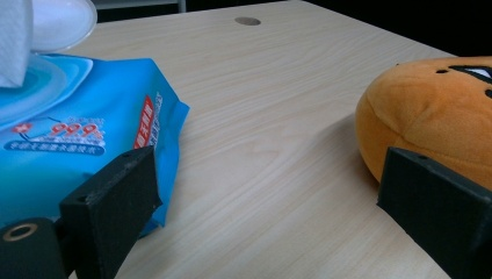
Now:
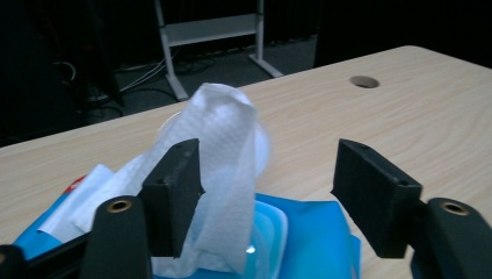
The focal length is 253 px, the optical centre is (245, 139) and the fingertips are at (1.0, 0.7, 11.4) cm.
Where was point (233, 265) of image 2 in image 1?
[12, 77]
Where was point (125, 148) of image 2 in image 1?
out of view
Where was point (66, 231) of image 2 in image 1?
out of view
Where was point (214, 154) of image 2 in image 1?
out of view
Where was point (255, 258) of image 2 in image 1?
[47, 82]
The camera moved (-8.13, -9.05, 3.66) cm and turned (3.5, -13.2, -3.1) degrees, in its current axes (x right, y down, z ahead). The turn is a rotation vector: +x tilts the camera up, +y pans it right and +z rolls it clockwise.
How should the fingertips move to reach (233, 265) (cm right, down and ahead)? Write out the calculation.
Match in image 1: (12, 77)
Lens distortion: small
Corrected for the turn = (12, 77) rotated by (-3.5, 13.2, 3.1) degrees = (107, 92)
Disparity in y = 92 - 265 = -173 px
Pixels from centre = 92 - 139 = -47 px
Depth = (focal length * move down - pixels from centre * move ahead) / disparity = (253 * (-9.05) - (-47) * 3.66) / (-173) = (-2289.65 - (-172.02)) / (-173) = -2117.63 / (-173) = 12.2 cm
Right of the camera = (x - centre x) * depth / focal length = (233 - 245) * 12.2 / 253 = -0.6 cm
Down from the camera = (y - centre y) * depth / focal length = (265 - 139) * 12.2 / 253 = 6.1 cm
From the fingertips = (right, down, depth) - fingertips = (-0.6, 6.1, 12.2) - (1.0, 0.7, 11.4) = (-1.6, 5.4, 0.8) cm
Between the fingers? no
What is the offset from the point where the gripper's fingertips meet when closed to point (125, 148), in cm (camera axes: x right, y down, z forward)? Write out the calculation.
Match in image 1: out of view, so can't triangulate
Depth ~ 30.6 cm
Right of the camera = (x - centre x) * depth / focal length = (125 - 245) * 30.6 / 253 = -14.5 cm
Down from the camera = (y - centre y) * depth / focal length = (148 - 139) * 30.6 / 253 = 1.1 cm
From the fingertips = (right, down, depth) - fingertips = (-14.5, 1.1, 30.6) - (1.0, 0.7, 11.4) = (-15.5, 0.4, 19.2) cm
Between the fingers? no
